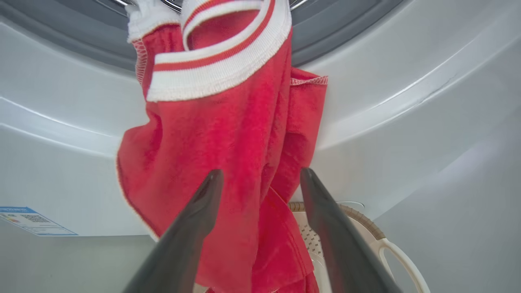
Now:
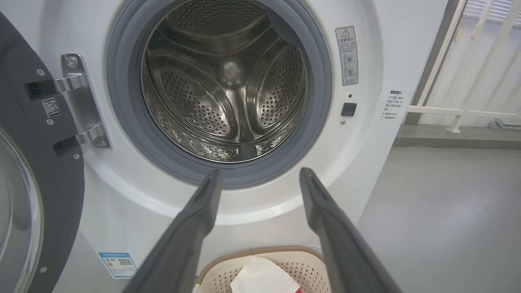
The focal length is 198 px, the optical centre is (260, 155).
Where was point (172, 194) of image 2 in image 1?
[56, 101]
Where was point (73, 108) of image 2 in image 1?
out of view
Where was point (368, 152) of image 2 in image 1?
out of view
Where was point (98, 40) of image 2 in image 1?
out of view
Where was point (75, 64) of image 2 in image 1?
out of view
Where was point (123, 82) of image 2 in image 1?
out of view
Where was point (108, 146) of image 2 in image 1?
out of view
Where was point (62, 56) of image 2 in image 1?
out of view
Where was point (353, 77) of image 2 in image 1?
out of view
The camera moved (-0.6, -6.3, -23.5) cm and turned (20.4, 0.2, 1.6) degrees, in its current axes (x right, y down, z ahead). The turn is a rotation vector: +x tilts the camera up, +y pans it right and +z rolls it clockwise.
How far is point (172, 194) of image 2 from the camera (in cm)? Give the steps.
Match in image 1: (56, 101)
Lens distortion: too large to triangulate
Estimated depth ~ 41.3 cm
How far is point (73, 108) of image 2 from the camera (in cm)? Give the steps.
Match in image 1: out of view, so can't triangulate
Estimated depth ~ 27.5 cm
